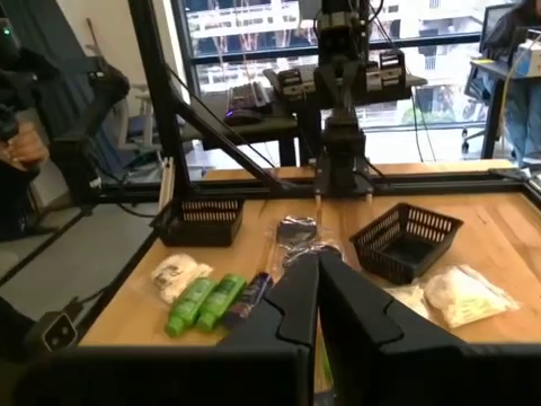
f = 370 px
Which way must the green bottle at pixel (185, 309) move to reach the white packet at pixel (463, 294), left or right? Right.
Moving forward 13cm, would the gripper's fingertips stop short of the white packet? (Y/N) Y.
